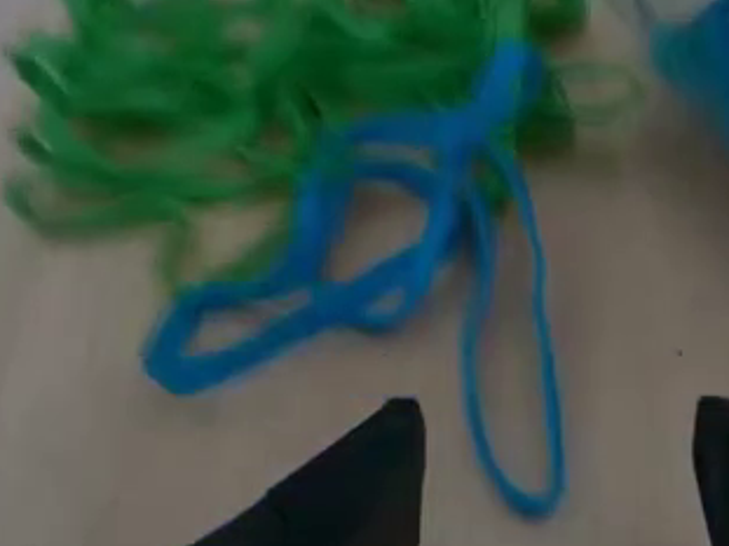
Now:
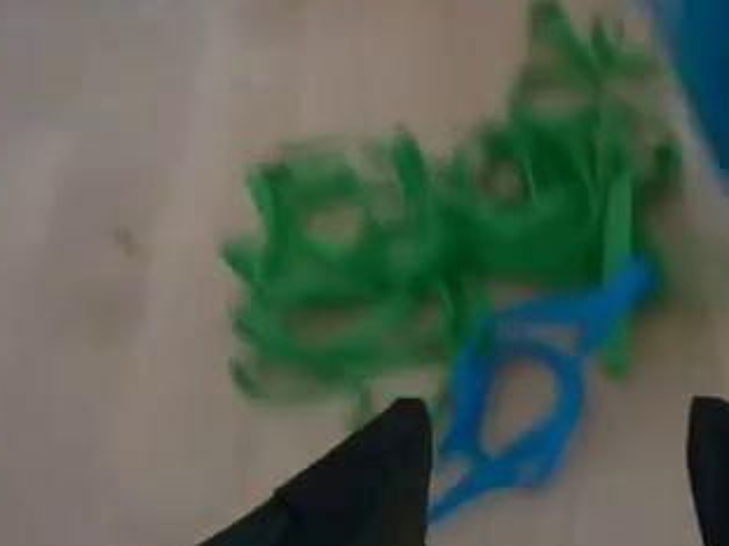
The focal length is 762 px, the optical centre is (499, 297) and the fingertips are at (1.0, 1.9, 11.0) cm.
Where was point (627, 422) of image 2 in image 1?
[509, 259]
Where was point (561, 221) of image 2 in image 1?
[444, 42]
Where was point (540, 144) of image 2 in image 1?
out of view
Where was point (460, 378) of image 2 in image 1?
[306, 207]
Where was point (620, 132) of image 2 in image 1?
out of view
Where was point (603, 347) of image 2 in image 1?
[483, 175]
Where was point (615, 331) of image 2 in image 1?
[499, 157]
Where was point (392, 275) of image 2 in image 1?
[235, 93]
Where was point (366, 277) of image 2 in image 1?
[202, 94]
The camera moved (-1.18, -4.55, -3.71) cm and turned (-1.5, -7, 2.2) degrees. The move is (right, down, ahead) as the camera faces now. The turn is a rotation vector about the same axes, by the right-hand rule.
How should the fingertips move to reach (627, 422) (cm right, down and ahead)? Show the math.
Match in image 1: (509, 259)
Lens distortion: small
With the camera's turn undone = (509, 259) rotated by (1.5, 7, -2.2) degrees = (601, 236)
Parallax in y = 236 - 422 = -186 px
Pixels from centre = 236 - 297 = -61 px
Depth = (focal length * move down - pixels from centre * move ahead) / parallax = (762 * (-4.55) - (-61) * (-3.71)) / (-186) = (-3467.1 - 226.31) / (-186) = -3693.41 / (-186) = 19.9 cm
Right of the camera = (x - centre x) * depth / focal length = (627 - 499) * 19.9 / 762 = 3.3 cm
Down from the camera = (y - centre y) * depth / focal length = (422 - 297) * 19.9 / 762 = 3.3 cm
From the fingertips = (right, down, depth) - fingertips = (3.3, 3.3, 19.9) - (1.0, 1.9, 11.0) = (2.3, 1.4, 8.9) cm
Between the fingers? no
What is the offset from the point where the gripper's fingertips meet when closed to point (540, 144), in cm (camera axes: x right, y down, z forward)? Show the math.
Match in image 1: out of view, so can't triangulate
Depth ≈ 23.1 cm
Right of the camera = (x - centre x) * depth / focal length = (540 - 499) * 23.1 / 762 = 1.2 cm
Down from the camera = (y - centre y) * depth / focal length = (144 - 297) * 23.1 / 762 = -4.6 cm
From the fingertips = (right, down, depth) - fingertips = (1.2, -4.6, 23.1) - (1.0, 1.9, 11.0) = (0.2, -6.5, 12.1) cm
Between the fingers? no
